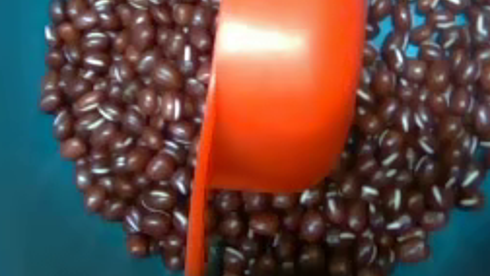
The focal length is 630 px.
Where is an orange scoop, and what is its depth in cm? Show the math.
Position in the image: (286, 57)
Endpoints: (208, 94), (350, 116)
Apparent size = sqrt((350 - 208)^2 + (116 - 94)^2) = 144 px
Real size: about 2.9 cm
Depth = focal length * real size / apparent size = 630 * 2.9 / 144 = 12.7 cm
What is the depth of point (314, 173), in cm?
13.2
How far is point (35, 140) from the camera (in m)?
0.170
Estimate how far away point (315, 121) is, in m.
0.122
